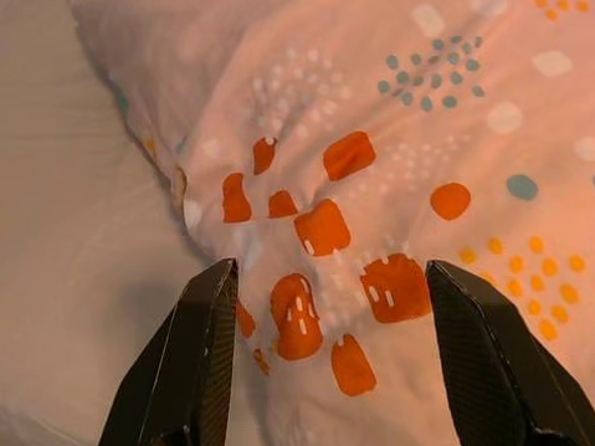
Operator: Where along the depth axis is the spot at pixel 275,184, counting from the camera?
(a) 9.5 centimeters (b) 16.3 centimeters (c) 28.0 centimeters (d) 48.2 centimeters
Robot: (c)
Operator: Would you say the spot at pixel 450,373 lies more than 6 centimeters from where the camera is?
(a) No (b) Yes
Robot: (b)
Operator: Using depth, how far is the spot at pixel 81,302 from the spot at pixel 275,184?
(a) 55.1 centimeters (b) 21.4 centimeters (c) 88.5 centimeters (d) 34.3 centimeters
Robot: (b)
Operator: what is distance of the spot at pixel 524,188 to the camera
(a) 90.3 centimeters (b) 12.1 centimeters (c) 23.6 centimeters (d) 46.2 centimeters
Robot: (c)
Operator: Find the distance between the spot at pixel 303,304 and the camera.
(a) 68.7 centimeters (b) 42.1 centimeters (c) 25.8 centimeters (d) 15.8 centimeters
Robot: (c)
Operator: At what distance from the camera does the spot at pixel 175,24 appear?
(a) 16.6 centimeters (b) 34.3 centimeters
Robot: (b)
